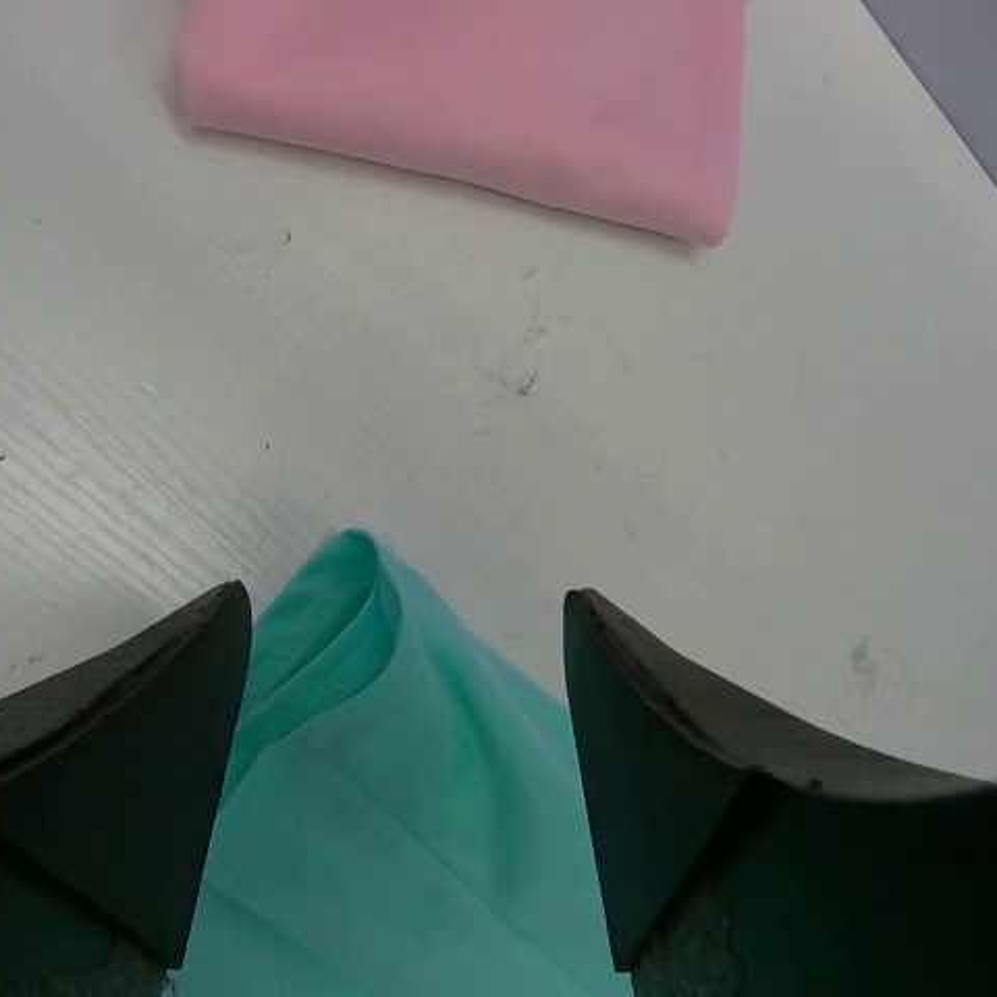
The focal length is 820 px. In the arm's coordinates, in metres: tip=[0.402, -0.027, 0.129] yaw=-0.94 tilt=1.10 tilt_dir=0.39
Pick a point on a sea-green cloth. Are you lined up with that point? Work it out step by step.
Sea-green cloth: at (401, 852)
Spot straight below the gripper: (281, 614)
Error right in the image ≈ 0.038 m
Error up in the image ≈ -0.069 m
Image right, in the arm's axes = (cos(yaw), sin(yaw)) = (cos(-0.94), sin(-0.94)) = (0.590, -0.808)
Image up, in the arm's axes = (-sin(yaw), cos(yaw)) = (0.808, 0.590)
Move = error right * image right + error up * image up = 0.038 * (0.590, -0.808) + (-0.069) * (0.808, 0.590) = (-0.033, -0.071) m
Target = tip + move = (0.402, -0.027) + (-0.033, -0.071) = (0.369, -0.098) m
Length of the move = sqrt((-0.033)^2 + (-0.071)^2) = 0.078 m
Lined up (within 0.02 m)? 0.078 >= 0.02, so no
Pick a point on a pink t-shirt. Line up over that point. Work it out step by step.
Pink t-shirt: at (580, 104)
Spot straight below the gripper: (281, 614)
Error right in the image ≈ 0.091 m
Error up in the image ≈ 0.176 m
Image right, in the arm's axes = (cos(yaw), sin(yaw)) = (cos(-0.94), sin(-0.94)) = (0.590, -0.808)
Image up, in the arm's axes = (-sin(yaw), cos(yaw)) = (0.808, 0.590)
Move = error right * image right + error up * image up = 0.091 * (0.590, -0.808) + 0.176 * (0.808, 0.590) = (0.196, 0.030) m
Target = tip + move = (0.402, -0.027) + (0.196, 0.030) = (0.598, 0.003) m
Length of the move = sqrt(0.196^2 + 0.030^2) = 0.198 m
Lined up to begin with (within 0.02 m)? 0.198 >= 0.02, so no
